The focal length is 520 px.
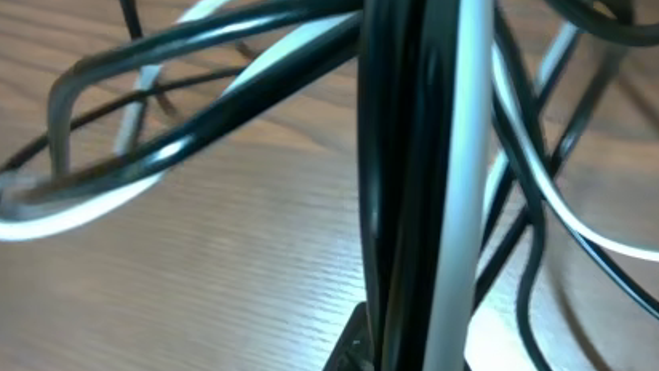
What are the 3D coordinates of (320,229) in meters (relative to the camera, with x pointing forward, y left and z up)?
(0.251, 0.003, -0.021)

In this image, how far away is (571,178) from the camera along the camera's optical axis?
0.655 ft

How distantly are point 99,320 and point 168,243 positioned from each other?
7.5cm

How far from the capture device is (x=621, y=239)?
0.639 ft

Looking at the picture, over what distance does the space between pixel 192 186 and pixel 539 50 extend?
0.183 metres

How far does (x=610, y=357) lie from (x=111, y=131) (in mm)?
270

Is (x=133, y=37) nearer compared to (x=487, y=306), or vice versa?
(x=487, y=306)

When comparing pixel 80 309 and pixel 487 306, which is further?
pixel 80 309

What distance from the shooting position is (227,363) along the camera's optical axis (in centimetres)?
28.8

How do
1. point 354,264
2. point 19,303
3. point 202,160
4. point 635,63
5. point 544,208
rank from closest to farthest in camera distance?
point 635,63
point 544,208
point 354,264
point 202,160
point 19,303

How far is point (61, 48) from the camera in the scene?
0.998 ft

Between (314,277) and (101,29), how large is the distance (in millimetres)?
176

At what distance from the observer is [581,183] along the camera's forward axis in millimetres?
198

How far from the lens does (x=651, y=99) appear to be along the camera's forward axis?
0.600ft

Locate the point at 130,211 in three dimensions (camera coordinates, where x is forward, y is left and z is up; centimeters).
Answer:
(30.1, 10.9, -1.4)

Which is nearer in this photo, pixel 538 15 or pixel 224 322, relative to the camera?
pixel 538 15

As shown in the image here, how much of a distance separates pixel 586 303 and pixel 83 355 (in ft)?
0.949

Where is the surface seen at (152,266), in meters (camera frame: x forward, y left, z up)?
(0.300, 0.096, -0.044)

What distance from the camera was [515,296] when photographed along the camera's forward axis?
0.216m

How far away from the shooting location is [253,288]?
0.274 m

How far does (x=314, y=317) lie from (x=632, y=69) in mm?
180

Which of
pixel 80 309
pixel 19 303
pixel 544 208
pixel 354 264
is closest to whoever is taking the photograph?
pixel 544 208

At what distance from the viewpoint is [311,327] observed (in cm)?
26.2
